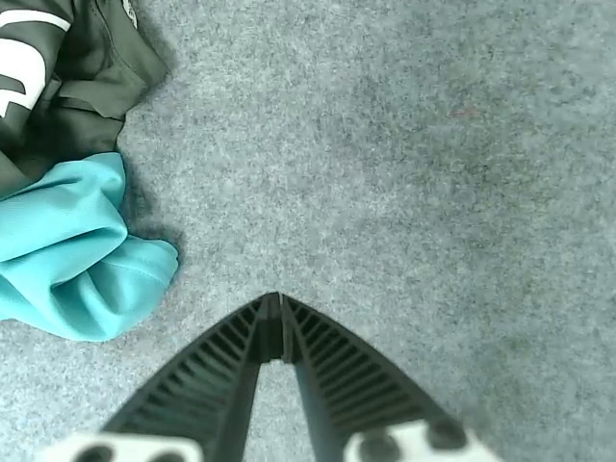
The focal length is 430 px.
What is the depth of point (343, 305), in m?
0.259
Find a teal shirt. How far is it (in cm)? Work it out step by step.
Position in the image: (80, 279)
Opposite edges: (88, 158), (88, 340)
Size in pixels = 340 - 158 = 182 px
True size ≈ 9.8 cm
Distance = focal length × true size / size in pixels = 430 × 9.8 / 182 = 23.2 cm
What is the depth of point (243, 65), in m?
0.254
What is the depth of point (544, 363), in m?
0.252
